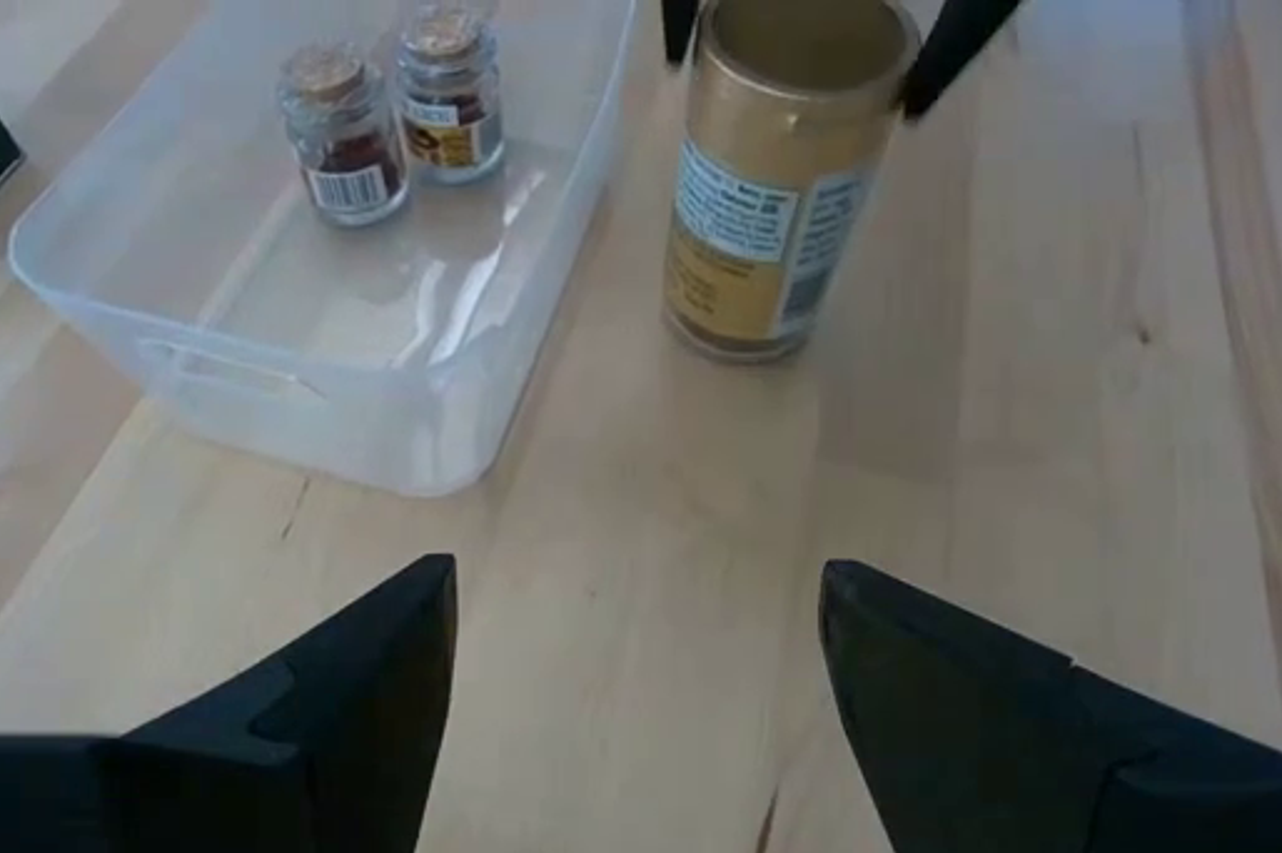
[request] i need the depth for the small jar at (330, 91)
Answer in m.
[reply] approximately 0.283 metres
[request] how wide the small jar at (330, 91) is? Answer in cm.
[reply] approximately 3.7 centimetres
